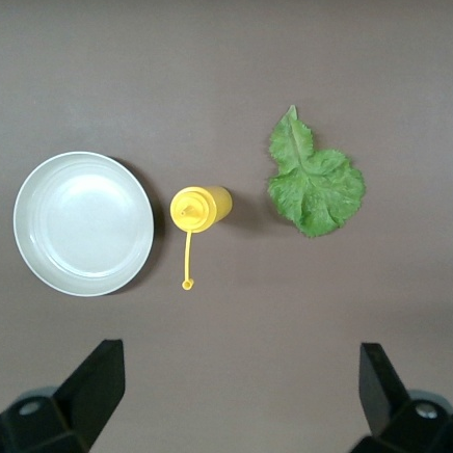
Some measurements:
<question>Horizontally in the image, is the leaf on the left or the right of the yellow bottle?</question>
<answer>right</answer>
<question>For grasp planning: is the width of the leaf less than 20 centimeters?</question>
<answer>Yes</answer>
